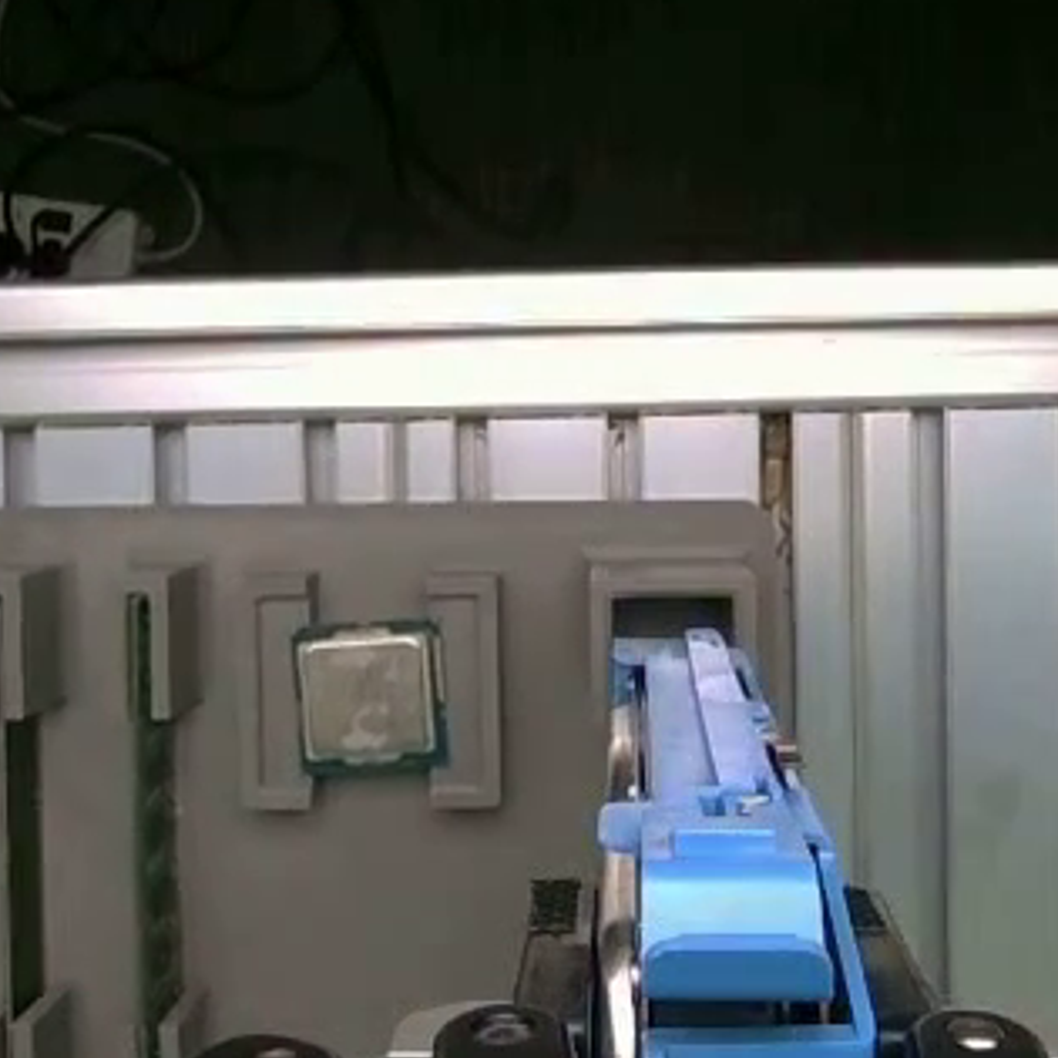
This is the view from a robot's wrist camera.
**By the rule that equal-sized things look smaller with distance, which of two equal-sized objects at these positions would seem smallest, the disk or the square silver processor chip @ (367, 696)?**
The square silver processor chip

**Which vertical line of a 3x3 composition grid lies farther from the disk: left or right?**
Left

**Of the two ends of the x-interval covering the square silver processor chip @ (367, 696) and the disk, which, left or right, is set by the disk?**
Right

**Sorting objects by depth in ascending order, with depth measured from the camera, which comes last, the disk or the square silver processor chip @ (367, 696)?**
The square silver processor chip

